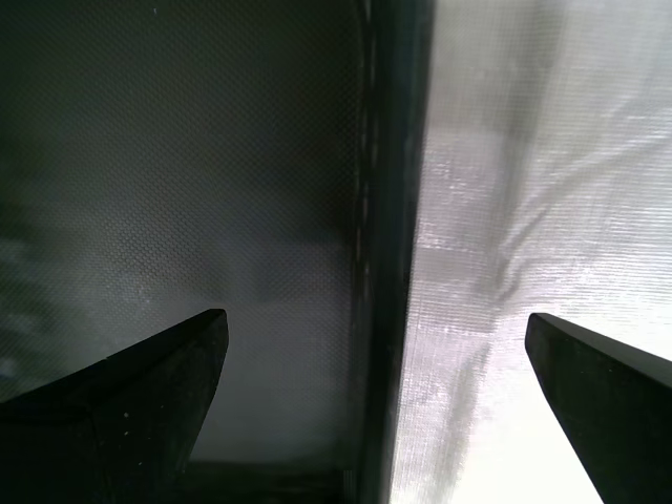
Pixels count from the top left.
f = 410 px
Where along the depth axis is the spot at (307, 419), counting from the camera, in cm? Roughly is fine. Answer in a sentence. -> The estimated depth of the spot at (307, 419) from the camera is 14 centimetres.
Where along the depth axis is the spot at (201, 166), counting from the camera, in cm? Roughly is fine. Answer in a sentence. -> The estimated depth of the spot at (201, 166) from the camera is 11 centimetres.
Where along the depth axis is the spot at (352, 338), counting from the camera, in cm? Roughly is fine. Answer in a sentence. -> The estimated depth of the spot at (352, 338) from the camera is 12 centimetres.
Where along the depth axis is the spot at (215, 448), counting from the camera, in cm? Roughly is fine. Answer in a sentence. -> The estimated depth of the spot at (215, 448) from the camera is 14 centimetres.
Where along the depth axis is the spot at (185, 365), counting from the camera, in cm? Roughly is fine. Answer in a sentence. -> The estimated depth of the spot at (185, 365) from the camera is 8 centimetres.
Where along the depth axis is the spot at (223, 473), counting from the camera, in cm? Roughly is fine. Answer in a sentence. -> The estimated depth of the spot at (223, 473) from the camera is 15 centimetres.
